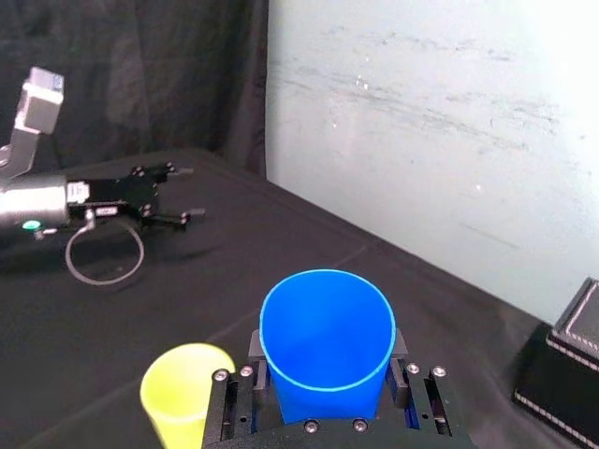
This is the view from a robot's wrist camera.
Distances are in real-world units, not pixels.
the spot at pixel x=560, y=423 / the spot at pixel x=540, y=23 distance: 58.2 centimetres
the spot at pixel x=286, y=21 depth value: 97.6 centimetres
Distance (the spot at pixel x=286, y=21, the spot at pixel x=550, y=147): 71.8 centimetres
